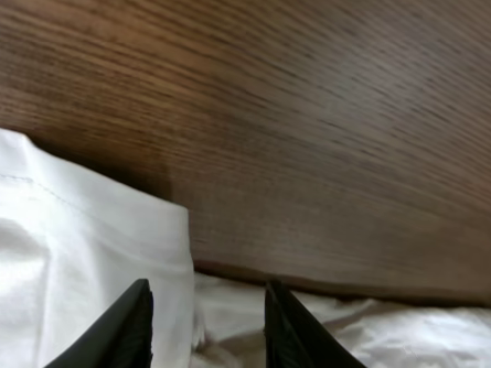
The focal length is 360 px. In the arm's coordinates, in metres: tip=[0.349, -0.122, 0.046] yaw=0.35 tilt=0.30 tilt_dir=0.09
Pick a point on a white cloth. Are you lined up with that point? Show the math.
White cloth: at (8, 240)
Spot straight below the gripper: (169, 186)
Offset right in the image ≈ -0.061 m
Offset up in the image ≈ -0.014 m
Image right, in the arm's axes = (cos(yaw), sin(yaw)) = (cos(0.35), sin(0.35)) = (0.939, 0.343)
Image up, in the arm's axes = (-sin(yaw), cos(yaw)) = (-0.343, 0.939)
Move = offset right × image right + offset up × image up = -0.061 × (0.939, 0.343) + (-0.014) × (-0.343, 0.939) = (-0.052, -0.034) m
Goal = tip + move = (0.349, -0.122) + (-0.052, -0.034) = (0.297, -0.156) m
Length of the move = √((-0.052)² + (-0.034)²) = 0.062 m
Lined up (within 0.02 m)? 0.062 ≥ 0.02, so no
